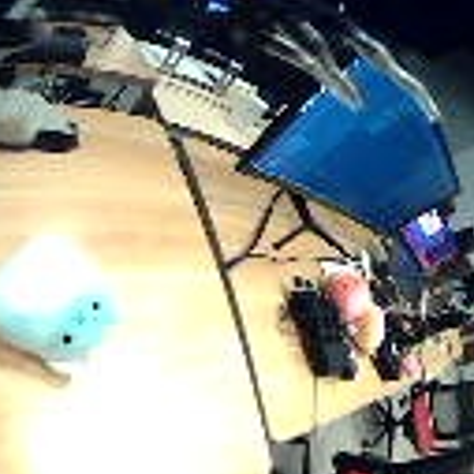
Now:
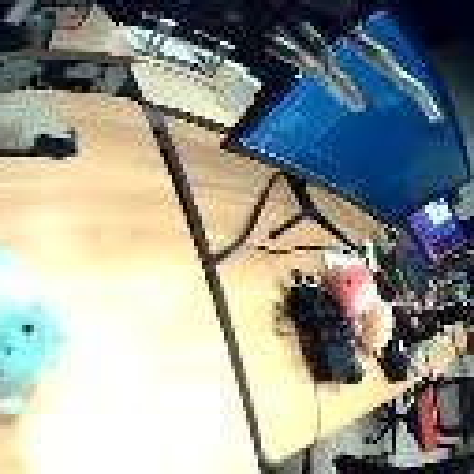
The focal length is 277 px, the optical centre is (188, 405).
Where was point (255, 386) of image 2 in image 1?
[261, 375]
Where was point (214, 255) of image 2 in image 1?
[226, 262]
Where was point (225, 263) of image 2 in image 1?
[235, 269]
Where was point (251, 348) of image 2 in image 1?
[257, 343]
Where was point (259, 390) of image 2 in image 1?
[264, 378]
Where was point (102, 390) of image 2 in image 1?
[140, 365]
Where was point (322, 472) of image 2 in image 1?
[321, 471]
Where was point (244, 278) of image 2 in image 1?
[251, 282]
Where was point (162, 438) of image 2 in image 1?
[187, 409]
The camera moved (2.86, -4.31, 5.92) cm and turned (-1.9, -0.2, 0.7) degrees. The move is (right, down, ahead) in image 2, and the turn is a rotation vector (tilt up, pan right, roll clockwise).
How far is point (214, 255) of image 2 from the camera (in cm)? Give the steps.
Same point in image 1: (226, 262)
Lens distortion: too large to triangulate
Estimated depth: about 42.3 cm
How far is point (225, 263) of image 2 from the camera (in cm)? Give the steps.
Same point in image 1: (235, 269)
Lens distortion: too large to triangulate
Estimated depth: about 43.6 cm
